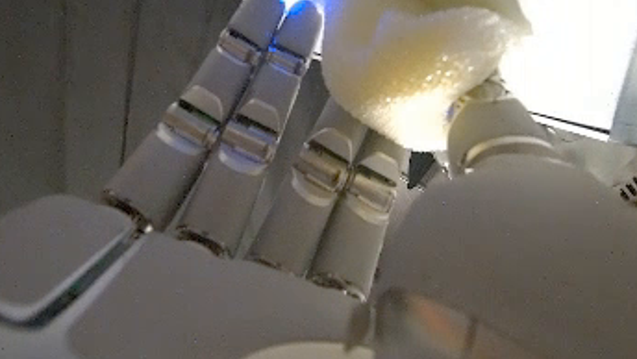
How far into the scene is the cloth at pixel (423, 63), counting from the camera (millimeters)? roughly 101mm
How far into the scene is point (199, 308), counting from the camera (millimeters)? roughly 62mm
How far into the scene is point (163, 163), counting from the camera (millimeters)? roughly 93mm
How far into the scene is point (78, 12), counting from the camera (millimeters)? roughly 491mm
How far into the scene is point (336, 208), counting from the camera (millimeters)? roughly 115mm
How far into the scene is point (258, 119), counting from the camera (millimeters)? roughly 109mm
